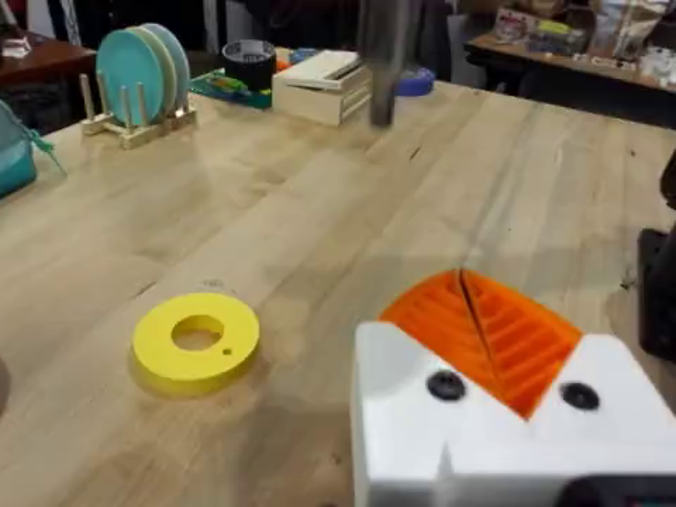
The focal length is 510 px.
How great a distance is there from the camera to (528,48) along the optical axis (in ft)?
5.517

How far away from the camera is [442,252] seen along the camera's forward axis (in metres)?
0.498

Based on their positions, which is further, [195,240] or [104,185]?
[104,185]

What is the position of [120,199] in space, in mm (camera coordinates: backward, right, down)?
(-546, -232, -58)

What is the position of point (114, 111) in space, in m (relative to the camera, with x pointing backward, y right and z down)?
(-0.695, -0.302, -0.192)

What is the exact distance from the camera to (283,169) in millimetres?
623

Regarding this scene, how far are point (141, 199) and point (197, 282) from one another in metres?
0.163

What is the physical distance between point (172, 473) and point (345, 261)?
0.241 metres

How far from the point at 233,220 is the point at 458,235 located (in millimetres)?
231

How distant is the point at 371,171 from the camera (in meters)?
0.632

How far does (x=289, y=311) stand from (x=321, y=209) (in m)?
0.167

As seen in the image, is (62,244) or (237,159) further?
(237,159)

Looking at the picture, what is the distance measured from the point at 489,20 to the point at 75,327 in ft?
6.206

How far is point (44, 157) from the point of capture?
0.614 m

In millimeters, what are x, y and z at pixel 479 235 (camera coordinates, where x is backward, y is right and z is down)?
(-528, 145, -18)

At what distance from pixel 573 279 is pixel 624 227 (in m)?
0.135

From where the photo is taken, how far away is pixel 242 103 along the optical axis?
798 millimetres

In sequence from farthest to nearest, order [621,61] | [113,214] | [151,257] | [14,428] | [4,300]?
1. [621,61]
2. [113,214]
3. [151,257]
4. [4,300]
5. [14,428]

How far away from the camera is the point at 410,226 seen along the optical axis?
0.536m

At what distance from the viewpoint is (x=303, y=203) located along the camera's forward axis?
55.8 cm

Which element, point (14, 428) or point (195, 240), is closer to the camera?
point (14, 428)

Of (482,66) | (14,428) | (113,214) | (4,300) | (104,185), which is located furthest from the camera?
(482,66)

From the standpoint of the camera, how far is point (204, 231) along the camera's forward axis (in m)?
0.504
